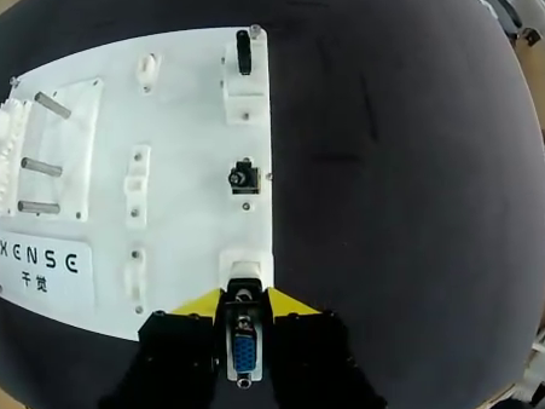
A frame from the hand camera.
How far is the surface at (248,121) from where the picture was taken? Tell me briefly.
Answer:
It's about 170 mm away.
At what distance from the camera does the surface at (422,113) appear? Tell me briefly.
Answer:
That's 194 mm.
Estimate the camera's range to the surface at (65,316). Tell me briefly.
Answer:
I'd say 149 mm.
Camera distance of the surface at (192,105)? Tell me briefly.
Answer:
The camera is 169 mm from the surface at (192,105).
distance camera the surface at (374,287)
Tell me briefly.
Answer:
It's about 181 mm away.
